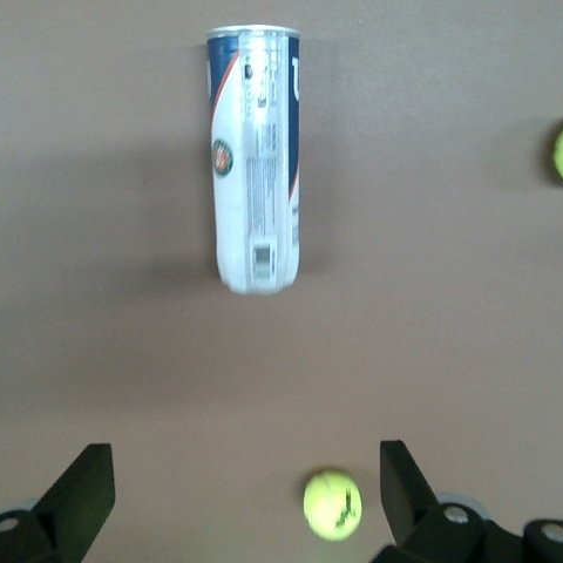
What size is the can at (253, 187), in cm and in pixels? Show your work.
Physical size ≈ 20.8 cm
Edge pixels: (253, 25), (253, 292)
Size in the image = 292 - 25 = 267 px
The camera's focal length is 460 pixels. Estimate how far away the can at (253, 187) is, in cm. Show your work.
Depth = focal length * physical size / size in the image = 460 * 20.8 / 267 = 35.8 cm
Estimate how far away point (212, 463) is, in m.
0.551
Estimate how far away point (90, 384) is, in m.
0.514
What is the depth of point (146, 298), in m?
0.475
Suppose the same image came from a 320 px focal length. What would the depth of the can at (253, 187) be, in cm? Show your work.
Depth = focal length * physical size / size in the image = 320 * 20.8 / 267 = 24.9 cm
